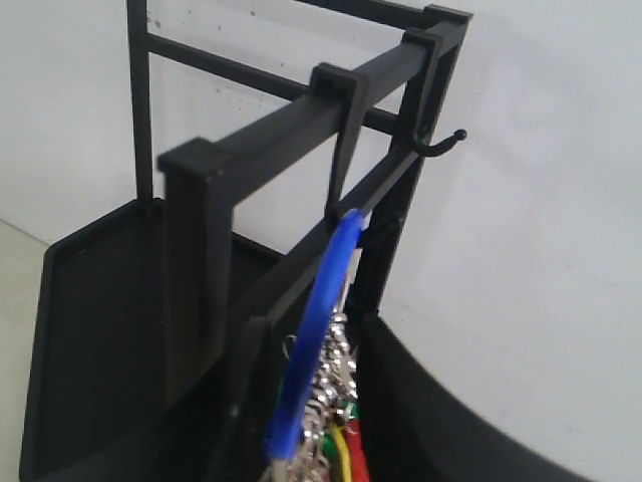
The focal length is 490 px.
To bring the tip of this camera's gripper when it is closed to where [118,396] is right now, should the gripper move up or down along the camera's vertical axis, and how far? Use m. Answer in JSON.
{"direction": "down", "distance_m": 0.069}

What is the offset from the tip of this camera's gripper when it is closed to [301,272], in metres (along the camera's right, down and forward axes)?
(-0.006, -0.014, 0.051)

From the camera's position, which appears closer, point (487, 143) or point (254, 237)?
point (487, 143)

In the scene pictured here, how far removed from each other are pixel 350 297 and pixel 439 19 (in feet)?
0.66

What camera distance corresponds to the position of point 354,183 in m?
0.38

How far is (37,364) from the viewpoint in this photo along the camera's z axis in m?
0.30

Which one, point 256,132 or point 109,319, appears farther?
point 109,319

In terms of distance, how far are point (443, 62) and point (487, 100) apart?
7.1 cm

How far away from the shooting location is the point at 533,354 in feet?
1.25

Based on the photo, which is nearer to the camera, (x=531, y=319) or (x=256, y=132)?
(x=256, y=132)

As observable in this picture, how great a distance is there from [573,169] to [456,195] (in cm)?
7.4

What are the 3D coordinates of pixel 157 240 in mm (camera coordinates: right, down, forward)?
(-134, 16, 410)

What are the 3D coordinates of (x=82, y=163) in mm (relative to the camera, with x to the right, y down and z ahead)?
(-257, -63, 541)

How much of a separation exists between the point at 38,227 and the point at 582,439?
0.64 metres

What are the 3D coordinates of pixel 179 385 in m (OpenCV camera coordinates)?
(-0.035, 0.041, 0.123)

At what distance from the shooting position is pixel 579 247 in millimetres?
326

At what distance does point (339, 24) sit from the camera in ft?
1.11

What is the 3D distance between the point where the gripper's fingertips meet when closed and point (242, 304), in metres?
0.04

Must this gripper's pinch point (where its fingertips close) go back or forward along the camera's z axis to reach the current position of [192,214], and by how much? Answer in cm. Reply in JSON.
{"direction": "back", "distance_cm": 2.6}

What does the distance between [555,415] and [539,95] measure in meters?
0.26

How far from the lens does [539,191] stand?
12.63 inches

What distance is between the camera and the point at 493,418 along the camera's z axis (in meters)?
0.43

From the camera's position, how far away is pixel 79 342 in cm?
31.6

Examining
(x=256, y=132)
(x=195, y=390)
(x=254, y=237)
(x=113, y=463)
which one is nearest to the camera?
(x=113, y=463)

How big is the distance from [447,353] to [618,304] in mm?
138

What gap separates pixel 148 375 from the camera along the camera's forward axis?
303 millimetres

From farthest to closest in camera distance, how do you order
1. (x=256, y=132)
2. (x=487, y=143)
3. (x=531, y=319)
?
(x=531, y=319), (x=487, y=143), (x=256, y=132)
